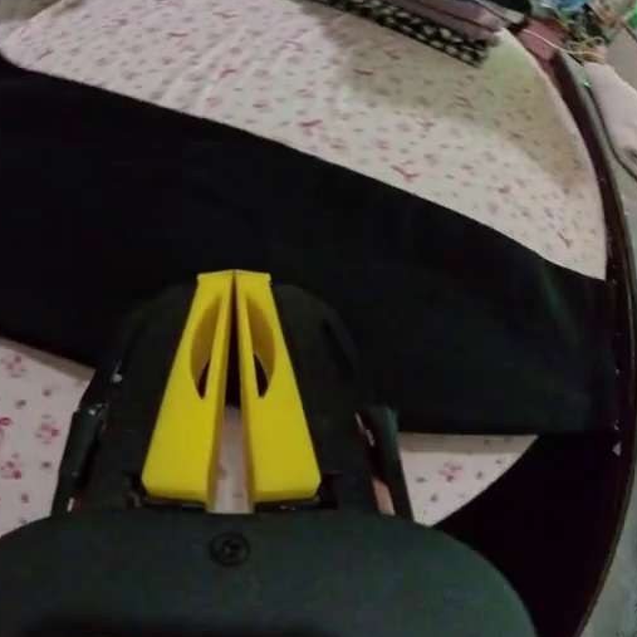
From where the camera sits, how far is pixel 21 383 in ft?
0.797

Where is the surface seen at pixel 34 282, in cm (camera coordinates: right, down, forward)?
(-26.2, -2.9, 25.5)

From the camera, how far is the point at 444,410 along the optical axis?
363 mm

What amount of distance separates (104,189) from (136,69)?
0.777 feet

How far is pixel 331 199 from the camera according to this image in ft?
1.216

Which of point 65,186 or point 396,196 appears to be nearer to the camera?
point 65,186

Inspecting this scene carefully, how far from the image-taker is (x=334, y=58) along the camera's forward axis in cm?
48.5

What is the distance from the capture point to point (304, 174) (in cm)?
36.8

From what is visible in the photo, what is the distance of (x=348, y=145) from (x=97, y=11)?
0.521 meters

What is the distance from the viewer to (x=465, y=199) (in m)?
0.468

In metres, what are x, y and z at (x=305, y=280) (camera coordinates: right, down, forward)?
(-0.012, -0.036, 0.340)

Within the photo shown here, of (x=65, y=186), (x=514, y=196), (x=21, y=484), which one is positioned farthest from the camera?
(x=514, y=196)

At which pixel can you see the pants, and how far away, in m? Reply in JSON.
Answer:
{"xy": [186, 207], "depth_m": 0.319}

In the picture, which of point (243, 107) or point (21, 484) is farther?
point (243, 107)

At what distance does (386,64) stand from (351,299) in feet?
1.488

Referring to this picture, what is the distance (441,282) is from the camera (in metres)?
0.391

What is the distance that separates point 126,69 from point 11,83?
6.60 inches

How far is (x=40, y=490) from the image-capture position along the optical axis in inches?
8.97
